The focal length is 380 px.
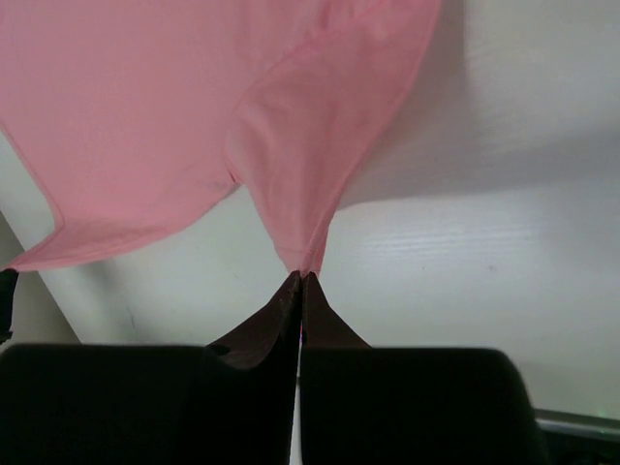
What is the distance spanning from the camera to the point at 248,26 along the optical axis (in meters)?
0.26

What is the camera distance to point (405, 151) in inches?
9.81

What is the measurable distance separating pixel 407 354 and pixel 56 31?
49.1 cm

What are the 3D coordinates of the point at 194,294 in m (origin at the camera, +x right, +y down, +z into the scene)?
(-0.150, 0.078, 0.457)

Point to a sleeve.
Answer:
[308,261]

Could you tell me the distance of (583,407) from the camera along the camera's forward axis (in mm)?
262

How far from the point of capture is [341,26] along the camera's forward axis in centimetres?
22.4

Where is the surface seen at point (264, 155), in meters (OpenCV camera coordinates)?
(-0.041, -0.056, 0.289)

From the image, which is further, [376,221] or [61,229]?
[61,229]

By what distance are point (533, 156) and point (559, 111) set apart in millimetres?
26

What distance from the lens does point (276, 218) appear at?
0.30 metres

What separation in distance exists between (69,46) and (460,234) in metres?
0.42

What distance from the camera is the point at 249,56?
0.885ft

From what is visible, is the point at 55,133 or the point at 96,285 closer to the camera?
the point at 55,133

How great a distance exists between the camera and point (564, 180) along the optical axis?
210mm

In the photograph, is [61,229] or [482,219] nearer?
[482,219]

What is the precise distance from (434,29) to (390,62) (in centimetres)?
2.9

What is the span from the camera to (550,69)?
192mm
